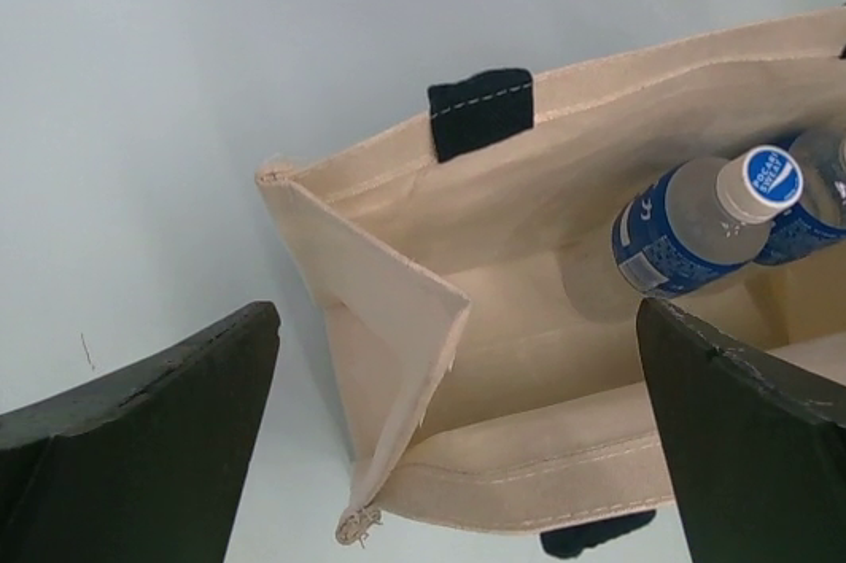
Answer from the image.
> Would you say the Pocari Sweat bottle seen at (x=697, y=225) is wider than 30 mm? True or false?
true
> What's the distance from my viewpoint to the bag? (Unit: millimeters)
Close to 311 mm.
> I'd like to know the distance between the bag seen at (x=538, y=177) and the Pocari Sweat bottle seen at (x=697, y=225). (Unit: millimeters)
I get 82 mm.
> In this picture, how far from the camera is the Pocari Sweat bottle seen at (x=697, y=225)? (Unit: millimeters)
Its depth is about 307 mm.
